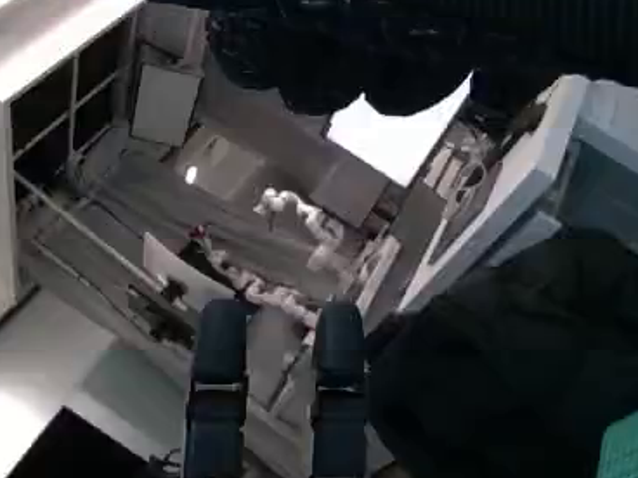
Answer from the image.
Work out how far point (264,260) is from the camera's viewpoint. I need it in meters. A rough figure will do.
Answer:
5.25
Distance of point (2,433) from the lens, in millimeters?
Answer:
4534
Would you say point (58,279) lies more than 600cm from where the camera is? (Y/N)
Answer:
N
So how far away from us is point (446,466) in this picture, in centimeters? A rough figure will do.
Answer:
161
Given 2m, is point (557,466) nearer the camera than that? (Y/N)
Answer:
Y
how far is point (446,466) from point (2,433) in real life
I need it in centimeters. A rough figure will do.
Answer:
379
